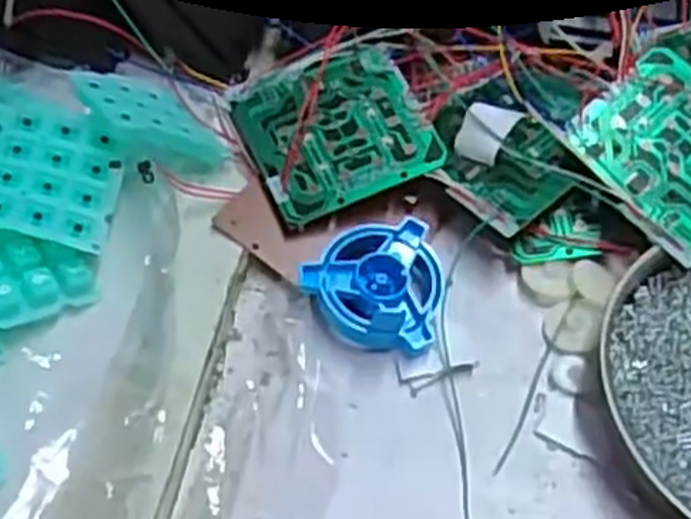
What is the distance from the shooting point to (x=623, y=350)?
35.8cm

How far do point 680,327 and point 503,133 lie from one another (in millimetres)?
102

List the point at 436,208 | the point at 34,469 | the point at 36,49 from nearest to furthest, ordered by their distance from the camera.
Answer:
the point at 34,469
the point at 436,208
the point at 36,49

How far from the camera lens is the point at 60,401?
0.336 m

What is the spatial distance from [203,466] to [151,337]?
5.2 cm

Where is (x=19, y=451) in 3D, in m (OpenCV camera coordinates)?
(-0.111, 0.065, 0.322)

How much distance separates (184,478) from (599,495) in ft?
0.475

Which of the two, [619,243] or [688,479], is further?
[619,243]

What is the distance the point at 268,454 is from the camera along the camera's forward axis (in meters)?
0.340

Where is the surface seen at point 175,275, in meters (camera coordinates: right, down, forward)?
(-0.065, 0.006, 0.365)

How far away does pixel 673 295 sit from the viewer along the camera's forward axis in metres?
0.368

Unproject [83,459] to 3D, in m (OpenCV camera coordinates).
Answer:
(-0.088, 0.067, 0.318)

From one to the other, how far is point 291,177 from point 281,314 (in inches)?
2.27

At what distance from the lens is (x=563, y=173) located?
0.379m

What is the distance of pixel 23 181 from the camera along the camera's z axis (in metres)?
0.358

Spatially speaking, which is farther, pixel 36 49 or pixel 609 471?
pixel 36 49

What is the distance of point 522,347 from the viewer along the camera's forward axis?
1.193 ft

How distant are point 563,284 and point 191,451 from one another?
6.14 inches

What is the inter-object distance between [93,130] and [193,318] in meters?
0.088

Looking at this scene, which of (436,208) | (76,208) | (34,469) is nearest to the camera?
(34,469)

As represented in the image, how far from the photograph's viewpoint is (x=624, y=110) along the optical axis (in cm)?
38.8

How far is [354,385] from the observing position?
355mm

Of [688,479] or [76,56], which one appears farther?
[76,56]
